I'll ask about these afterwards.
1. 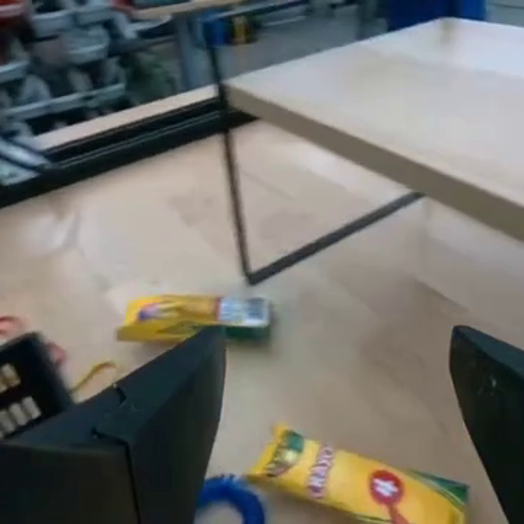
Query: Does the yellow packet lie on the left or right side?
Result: Right
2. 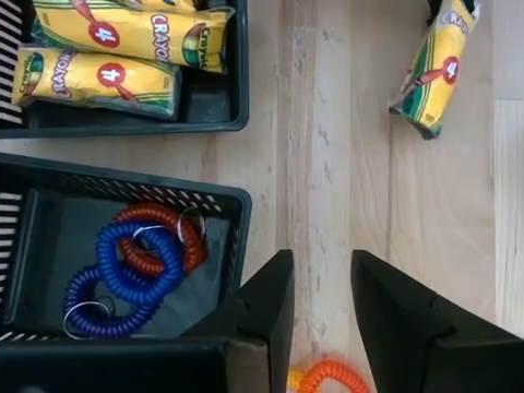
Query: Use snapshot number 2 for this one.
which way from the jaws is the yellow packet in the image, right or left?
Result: Left
